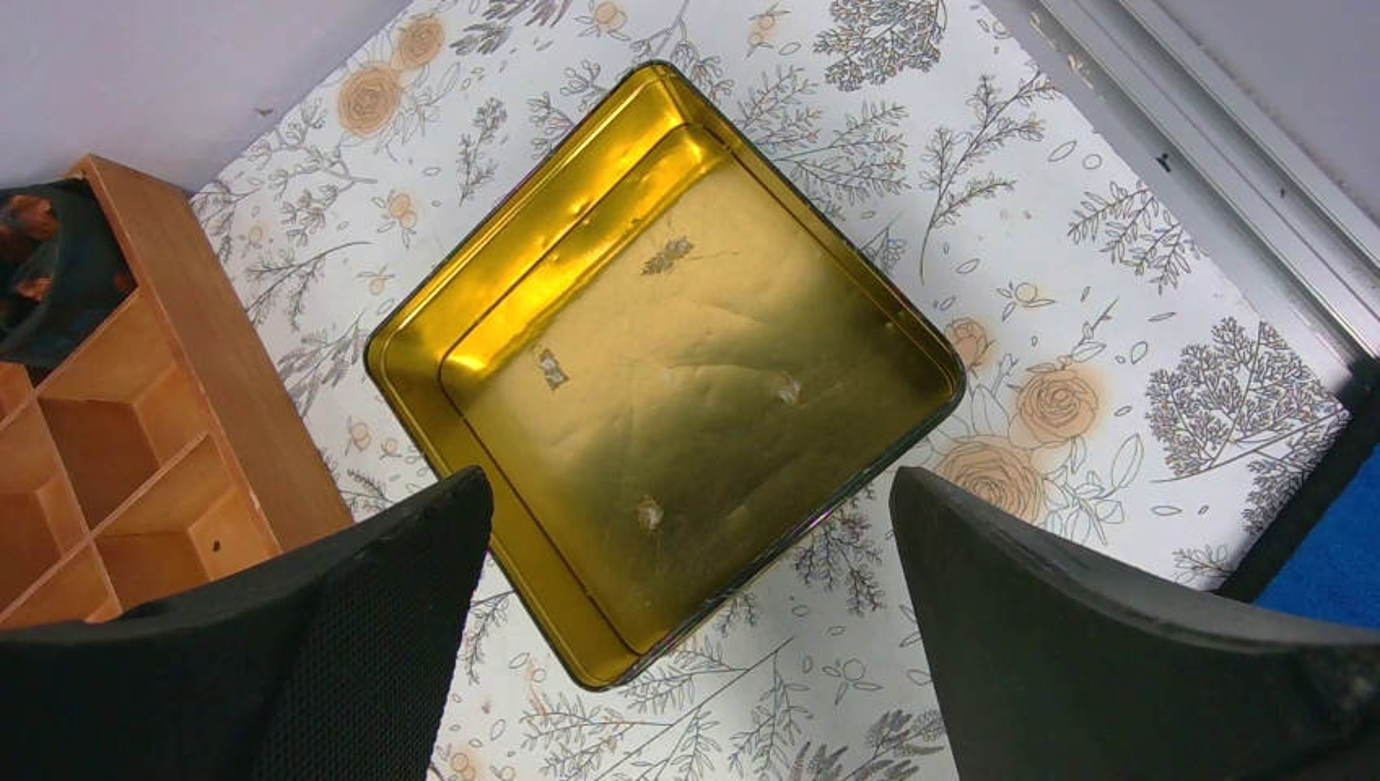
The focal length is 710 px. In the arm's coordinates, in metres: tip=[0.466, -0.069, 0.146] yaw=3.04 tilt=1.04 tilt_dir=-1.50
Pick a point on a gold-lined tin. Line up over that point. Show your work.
Gold-lined tin: pixel (658, 353)
Going straight down, the gripper lands at: (794, 492)
Error right in the image ≈ -0.056 m
Error up in the image ≈ 0.059 m
Image right, in the arm's axes = (cos(yaw), sin(yaw)) = (cos(3.04), sin(3.04)) = (-0.995, 0.101)
Image up, in the arm's axes = (-sin(yaw), cos(yaw)) = (-0.101, -0.995)
Move = error right × image right + error up × image up = -0.056 × (-0.995, 0.101) + 0.059 × (-0.101, -0.995) = (0.050, -0.064) m
Goal = tip + move = (0.466, -0.069) + (0.050, -0.064) = (0.516, -0.133) m
Distance to move = √(0.050² + (-0.064)²) = 0.081 m
Lined up to begin with (within 0.02 m)? 0.081 ≥ 0.02, so no
